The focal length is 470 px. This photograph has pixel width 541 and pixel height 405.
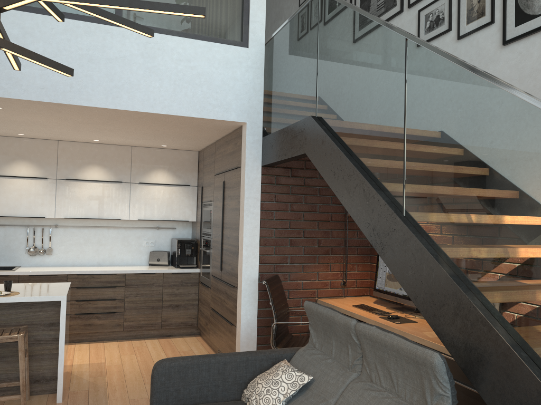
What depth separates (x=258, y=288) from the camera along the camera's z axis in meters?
4.34

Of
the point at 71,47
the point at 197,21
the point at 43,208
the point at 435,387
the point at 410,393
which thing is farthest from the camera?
the point at 43,208

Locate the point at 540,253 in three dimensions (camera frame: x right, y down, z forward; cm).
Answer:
(96, 18, 168)

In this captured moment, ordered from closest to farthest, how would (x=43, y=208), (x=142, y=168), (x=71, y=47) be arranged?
1. (x=71, y=47)
2. (x=43, y=208)
3. (x=142, y=168)

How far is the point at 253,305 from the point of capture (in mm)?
4324

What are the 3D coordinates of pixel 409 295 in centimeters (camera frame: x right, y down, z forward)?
(68, 45, 228)

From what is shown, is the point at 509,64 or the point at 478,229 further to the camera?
the point at 509,64

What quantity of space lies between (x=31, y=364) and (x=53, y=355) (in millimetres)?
175

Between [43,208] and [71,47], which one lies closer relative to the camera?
[71,47]

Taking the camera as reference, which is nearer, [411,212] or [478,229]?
[478,229]

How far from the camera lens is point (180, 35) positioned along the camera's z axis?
417 cm

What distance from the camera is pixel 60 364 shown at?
12.3 ft

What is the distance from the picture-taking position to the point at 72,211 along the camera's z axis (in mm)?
5713

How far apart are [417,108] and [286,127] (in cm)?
162

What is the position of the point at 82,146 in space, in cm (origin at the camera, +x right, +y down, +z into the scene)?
(-232, -69, 577)

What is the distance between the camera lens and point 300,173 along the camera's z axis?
14.8 feet

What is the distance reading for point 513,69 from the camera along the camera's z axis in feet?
10.5

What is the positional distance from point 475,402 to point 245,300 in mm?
2171

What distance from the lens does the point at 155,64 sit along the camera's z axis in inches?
160

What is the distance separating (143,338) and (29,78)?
11.0ft

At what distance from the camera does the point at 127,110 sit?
3.97 m

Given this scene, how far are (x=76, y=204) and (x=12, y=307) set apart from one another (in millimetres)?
2094

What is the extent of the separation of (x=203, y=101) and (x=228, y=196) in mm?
1070
